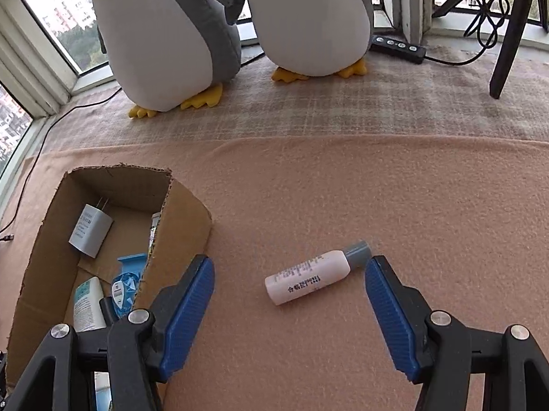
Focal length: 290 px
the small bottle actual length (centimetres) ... 7
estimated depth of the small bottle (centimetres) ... 17
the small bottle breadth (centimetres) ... 2
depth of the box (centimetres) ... 23
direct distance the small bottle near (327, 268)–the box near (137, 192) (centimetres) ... 17
